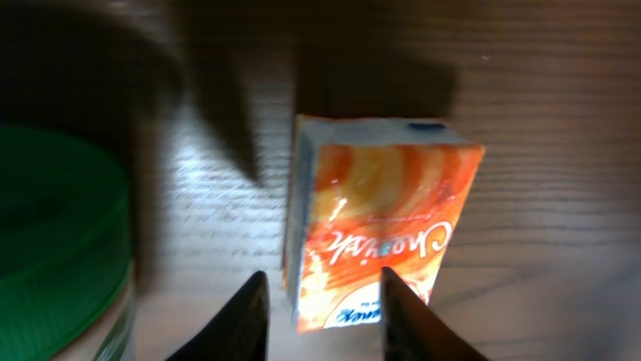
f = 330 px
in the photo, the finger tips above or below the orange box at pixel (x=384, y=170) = Below
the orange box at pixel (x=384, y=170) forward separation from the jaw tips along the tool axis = 0.9 centimetres
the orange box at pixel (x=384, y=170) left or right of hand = Right
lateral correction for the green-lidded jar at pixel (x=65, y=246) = Left
